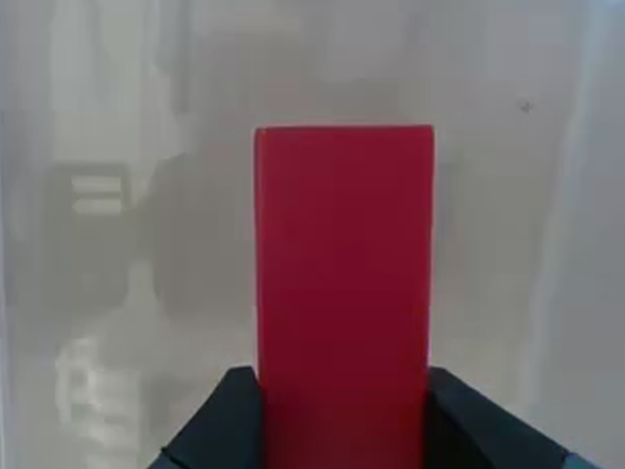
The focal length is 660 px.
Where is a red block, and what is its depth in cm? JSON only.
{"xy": [342, 176], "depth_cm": 9.3}
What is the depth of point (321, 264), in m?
0.095
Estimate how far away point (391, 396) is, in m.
0.096
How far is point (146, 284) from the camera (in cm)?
14.8
